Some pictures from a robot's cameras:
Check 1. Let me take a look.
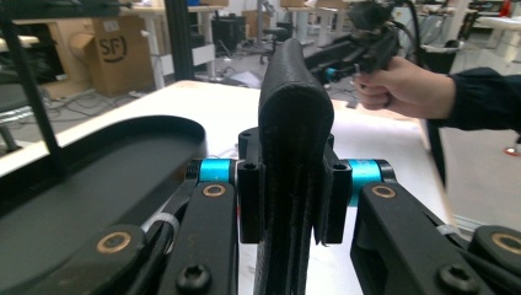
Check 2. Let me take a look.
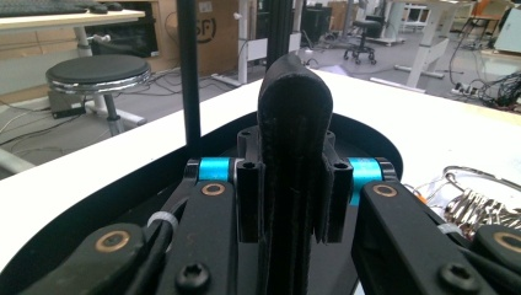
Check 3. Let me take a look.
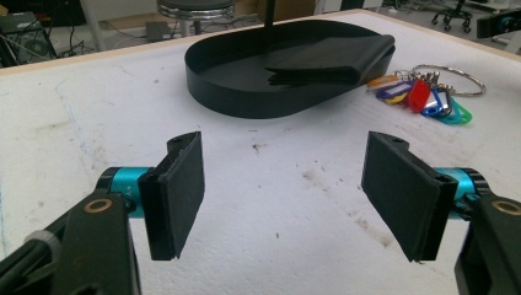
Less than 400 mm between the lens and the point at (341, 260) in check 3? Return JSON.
{"answer": true}
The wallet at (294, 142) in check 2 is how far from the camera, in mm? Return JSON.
{"answer_mm": 82}
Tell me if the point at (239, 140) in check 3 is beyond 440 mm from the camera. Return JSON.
{"answer": false}
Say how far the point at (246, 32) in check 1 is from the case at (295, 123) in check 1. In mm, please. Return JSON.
{"answer_mm": 4449}
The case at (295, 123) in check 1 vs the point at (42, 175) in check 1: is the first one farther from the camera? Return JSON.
{"answer": false}
